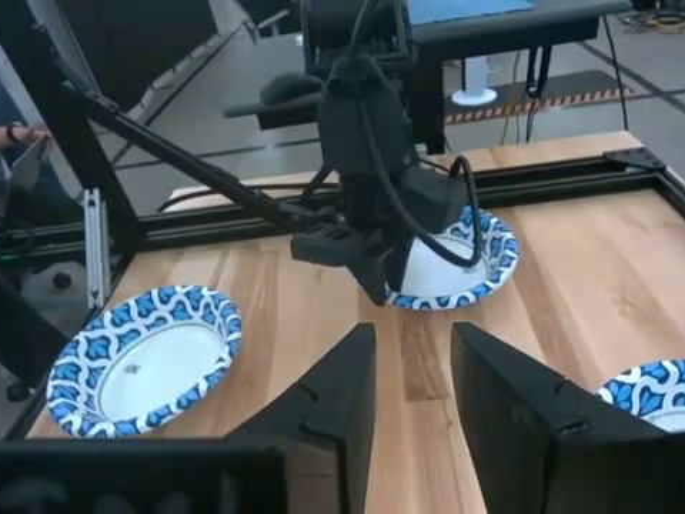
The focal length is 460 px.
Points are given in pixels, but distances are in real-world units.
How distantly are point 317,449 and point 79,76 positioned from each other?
25.65 inches

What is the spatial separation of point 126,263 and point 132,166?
8.753ft

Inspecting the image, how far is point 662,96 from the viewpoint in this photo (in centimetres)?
275.1

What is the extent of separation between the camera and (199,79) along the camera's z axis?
4.51m

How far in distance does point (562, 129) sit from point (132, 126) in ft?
8.68

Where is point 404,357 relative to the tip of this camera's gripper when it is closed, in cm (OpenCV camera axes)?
(4.4, 7.9, 34.0)

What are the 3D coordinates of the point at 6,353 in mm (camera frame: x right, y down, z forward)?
(-1032, 297, 1473)

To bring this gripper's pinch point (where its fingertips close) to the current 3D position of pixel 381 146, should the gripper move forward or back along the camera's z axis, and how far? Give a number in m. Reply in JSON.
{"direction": "forward", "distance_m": 0.219}

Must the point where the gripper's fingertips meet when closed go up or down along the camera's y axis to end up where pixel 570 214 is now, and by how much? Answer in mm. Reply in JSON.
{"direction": "up", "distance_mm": 73}

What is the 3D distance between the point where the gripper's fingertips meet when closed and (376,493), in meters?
0.29

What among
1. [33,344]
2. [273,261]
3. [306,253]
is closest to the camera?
[306,253]

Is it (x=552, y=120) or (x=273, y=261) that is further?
(x=552, y=120)

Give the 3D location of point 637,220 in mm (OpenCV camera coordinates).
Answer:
(362, -45, 547)

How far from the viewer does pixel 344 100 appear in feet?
1.01

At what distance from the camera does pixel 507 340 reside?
44.3cm

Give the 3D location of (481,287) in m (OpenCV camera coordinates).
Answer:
(0.137, 0.030, 0.449)

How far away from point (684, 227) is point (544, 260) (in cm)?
17.6

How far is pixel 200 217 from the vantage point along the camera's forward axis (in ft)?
2.29

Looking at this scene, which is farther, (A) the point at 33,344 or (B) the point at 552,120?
(B) the point at 552,120

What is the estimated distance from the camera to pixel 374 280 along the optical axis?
0.43m

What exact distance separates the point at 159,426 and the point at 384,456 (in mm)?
189

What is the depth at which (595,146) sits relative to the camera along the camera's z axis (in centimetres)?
69.1

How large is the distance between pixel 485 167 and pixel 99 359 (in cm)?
56.6

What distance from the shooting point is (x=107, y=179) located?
2.012ft

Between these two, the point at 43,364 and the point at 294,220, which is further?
the point at 43,364

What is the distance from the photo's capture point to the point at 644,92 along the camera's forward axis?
2844mm

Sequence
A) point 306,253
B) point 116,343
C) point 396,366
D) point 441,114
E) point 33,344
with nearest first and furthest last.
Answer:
point 306,253
point 396,366
point 116,343
point 441,114
point 33,344
